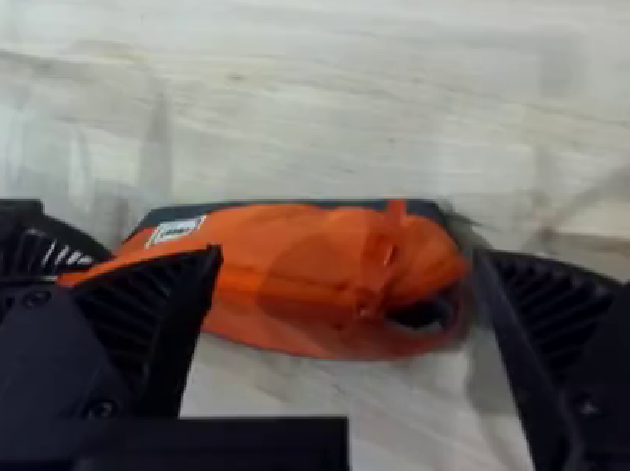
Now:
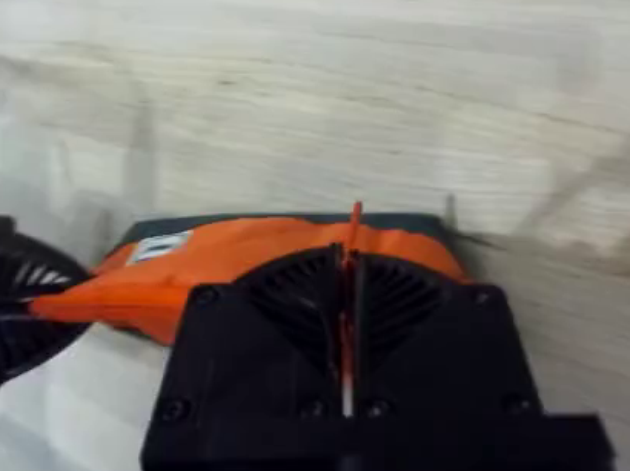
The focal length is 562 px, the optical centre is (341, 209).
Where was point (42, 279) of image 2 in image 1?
[67, 259]
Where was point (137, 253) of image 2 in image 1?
[155, 237]
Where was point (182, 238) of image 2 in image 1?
[197, 223]
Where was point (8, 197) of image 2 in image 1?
[29, 187]
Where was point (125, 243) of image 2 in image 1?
[142, 228]
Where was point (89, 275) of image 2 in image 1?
[111, 256]
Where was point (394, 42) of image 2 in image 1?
[393, 39]
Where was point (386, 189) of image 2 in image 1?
[385, 175]
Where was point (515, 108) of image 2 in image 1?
[504, 99]
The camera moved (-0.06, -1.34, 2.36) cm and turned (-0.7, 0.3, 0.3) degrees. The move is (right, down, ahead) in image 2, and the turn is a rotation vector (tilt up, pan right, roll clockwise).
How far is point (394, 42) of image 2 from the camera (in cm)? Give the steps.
Same point in image 1: (393, 39)
Lens distortion: small
Without the rotation = (393, 39) rotated by (0.7, -0.3, -0.3) degrees = (389, 31)
Parallax in y = 31 - 42 = -11 px
Pixels from centre = 31 - 209 = -178 px
Depth = (focal length × move down - pixels from centre × move ahead) / parallax = (562 × (-1.34) - (-178) × 2.36) / (-11) = (-753.08 - (-420.08)) / (-11) = -333 / (-11) = 30.3 cm
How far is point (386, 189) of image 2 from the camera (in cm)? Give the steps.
Same point in image 1: (385, 175)
Lens distortion: small
Without the rotation = (385, 175) rotated by (0.7, -0.3, -0.3) degrees = (382, 168)
Parallax in y = 168 - 189 = -21 px
Pixels from centre = 168 - 209 = -41 px
Depth = (focal length × move down - pixels from centre × move ahead) / parallax = (562 × (-1.34) - (-41) × 2.36) / (-21) = (-753.08 - (-96.76)) / (-21) = -656.32 / (-21) = 31.3 cm
